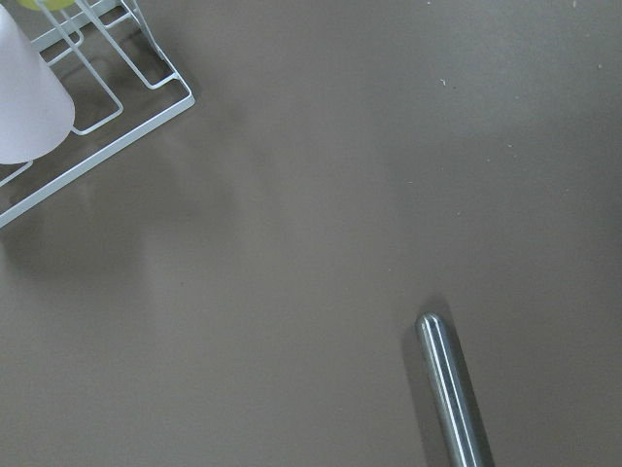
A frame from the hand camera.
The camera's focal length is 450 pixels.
1. For this image, is the point at (141, 219) less than 10 inches away from the camera? True or false?
False
2. the camera and the point at (20, 412) less than 7.7 inches apart? True or false?
False
3. What's the camera depth reading for the point at (114, 264) in inches? Digits only.
14.6
4. How far would I have to move to get from the point at (19, 396) to the point at (296, 351) in a straight line in inches? Digits only.
8.5
